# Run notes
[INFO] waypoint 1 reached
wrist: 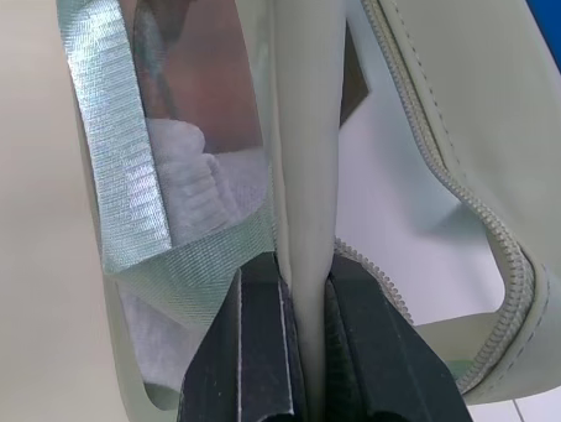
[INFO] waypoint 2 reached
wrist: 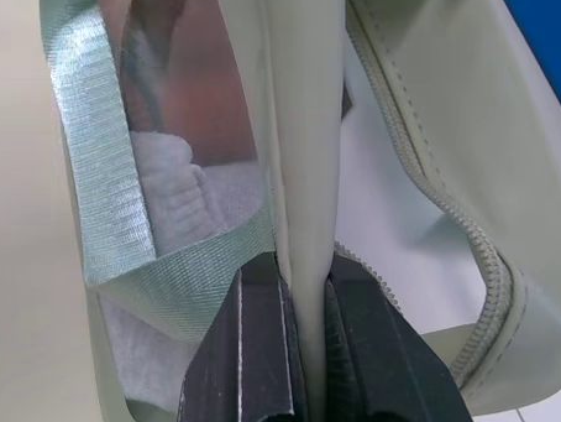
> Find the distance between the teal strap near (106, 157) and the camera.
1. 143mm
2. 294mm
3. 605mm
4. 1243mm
1
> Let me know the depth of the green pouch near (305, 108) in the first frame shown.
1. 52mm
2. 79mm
2
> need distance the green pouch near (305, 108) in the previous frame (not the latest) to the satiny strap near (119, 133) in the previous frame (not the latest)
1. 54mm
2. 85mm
2
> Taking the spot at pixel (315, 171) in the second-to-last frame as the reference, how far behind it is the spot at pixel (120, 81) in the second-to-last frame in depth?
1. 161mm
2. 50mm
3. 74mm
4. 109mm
3
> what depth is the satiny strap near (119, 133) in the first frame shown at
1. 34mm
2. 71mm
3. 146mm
3
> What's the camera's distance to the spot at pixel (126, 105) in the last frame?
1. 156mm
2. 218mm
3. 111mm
1
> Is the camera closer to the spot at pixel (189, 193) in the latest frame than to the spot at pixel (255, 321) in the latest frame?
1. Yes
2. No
2
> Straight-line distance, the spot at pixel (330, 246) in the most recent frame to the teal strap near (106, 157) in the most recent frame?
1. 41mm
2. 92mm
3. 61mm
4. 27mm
2
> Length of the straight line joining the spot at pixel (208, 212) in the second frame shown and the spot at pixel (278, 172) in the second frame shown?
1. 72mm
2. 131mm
1
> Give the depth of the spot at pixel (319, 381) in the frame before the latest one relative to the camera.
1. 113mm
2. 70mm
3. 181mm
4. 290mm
2
